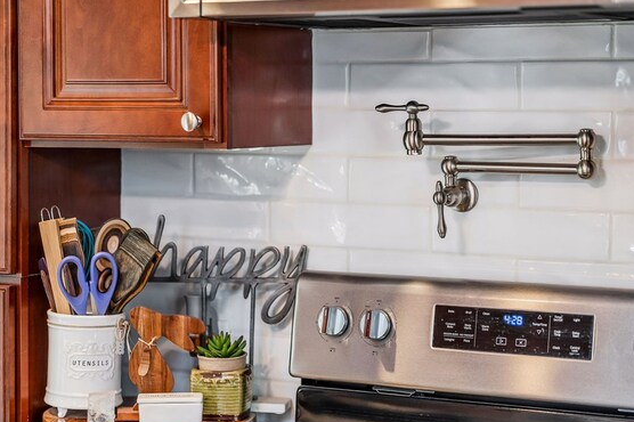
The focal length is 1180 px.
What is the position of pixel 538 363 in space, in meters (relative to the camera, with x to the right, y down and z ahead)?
(0.33, 0.23, 1.77)

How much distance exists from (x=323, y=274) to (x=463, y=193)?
0.27 metres

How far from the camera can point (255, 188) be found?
2.05 m

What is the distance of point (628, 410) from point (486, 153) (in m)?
0.45

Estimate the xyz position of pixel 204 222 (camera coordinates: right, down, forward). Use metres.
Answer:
(-0.20, 0.02, 2.09)

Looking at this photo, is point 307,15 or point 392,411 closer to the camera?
point 307,15

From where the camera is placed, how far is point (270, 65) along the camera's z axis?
1.89 meters

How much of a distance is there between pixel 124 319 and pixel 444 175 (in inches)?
22.6

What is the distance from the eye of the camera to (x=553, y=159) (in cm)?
183

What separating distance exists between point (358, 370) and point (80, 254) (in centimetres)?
49

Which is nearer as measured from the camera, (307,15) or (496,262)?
(307,15)

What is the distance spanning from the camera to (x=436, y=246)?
1.92 meters

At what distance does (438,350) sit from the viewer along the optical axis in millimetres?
1834

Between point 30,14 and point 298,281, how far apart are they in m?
0.61

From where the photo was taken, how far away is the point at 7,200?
6.23ft

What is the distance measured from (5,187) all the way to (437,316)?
72cm

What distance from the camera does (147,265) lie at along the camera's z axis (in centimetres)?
192

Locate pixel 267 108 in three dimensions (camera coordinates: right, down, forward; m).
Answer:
(-0.08, -0.16, 1.89)

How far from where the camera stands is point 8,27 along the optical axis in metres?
1.88

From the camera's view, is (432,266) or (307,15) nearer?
(307,15)

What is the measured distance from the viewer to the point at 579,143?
177 cm
